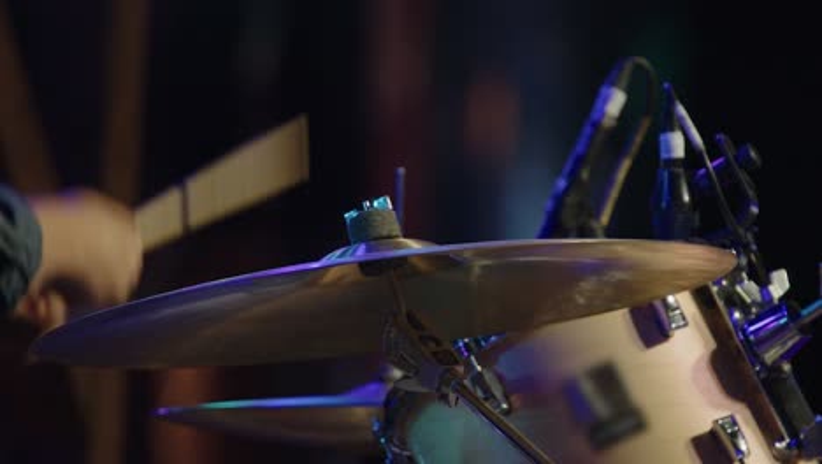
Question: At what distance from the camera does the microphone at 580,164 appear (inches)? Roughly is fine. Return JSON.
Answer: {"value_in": 46}

